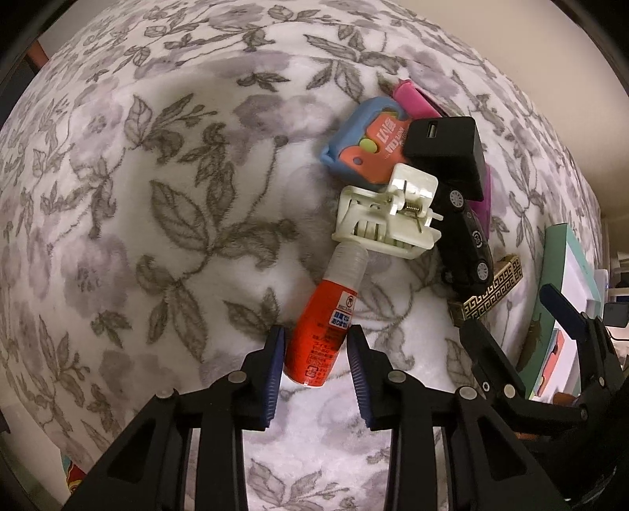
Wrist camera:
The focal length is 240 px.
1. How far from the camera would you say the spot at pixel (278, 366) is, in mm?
Around 95 mm.
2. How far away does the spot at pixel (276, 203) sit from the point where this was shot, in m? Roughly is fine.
Around 0.13 m.
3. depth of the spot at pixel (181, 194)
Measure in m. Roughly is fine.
Around 0.12 m.
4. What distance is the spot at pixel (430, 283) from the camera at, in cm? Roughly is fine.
Around 14 cm.
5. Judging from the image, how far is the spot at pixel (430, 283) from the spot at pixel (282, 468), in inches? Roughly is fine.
Around 6 in.
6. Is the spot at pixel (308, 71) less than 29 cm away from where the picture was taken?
Yes.
